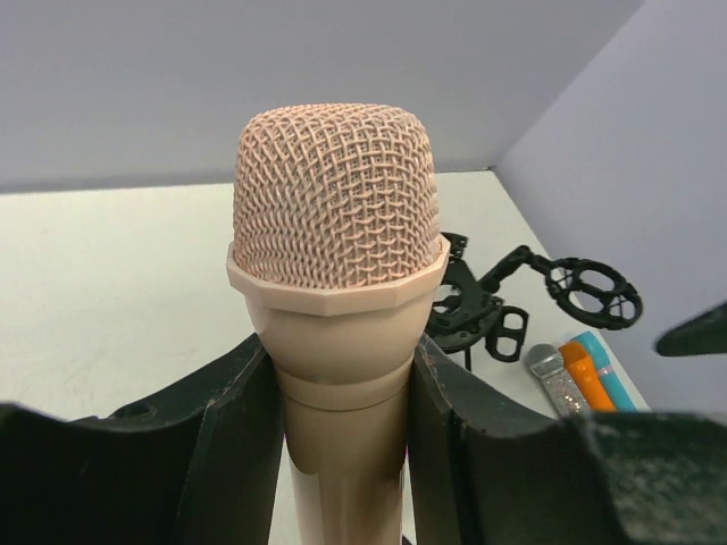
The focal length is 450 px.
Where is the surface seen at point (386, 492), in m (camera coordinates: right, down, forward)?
(0.007, 0.058, 0.121)

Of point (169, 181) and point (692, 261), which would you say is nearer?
point (169, 181)

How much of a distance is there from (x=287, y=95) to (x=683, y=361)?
762mm

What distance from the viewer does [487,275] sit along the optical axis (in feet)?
1.74

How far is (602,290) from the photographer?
492mm

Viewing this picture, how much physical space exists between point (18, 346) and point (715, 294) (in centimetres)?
92.8

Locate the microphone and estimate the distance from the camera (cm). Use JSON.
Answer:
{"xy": [335, 284], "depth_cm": 8.3}

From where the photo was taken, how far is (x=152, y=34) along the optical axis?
1.362ft

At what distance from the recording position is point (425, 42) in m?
0.57

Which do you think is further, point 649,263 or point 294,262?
point 649,263

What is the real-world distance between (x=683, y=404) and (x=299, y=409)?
888mm

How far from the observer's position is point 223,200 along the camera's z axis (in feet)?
2.02

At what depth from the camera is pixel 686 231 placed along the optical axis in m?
0.71

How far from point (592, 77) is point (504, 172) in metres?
0.24

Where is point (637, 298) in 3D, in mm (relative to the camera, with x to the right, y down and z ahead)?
(291, 22, 466)

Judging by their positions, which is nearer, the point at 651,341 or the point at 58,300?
the point at 58,300

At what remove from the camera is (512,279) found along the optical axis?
78.1 centimetres

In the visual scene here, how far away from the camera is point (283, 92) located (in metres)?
0.54
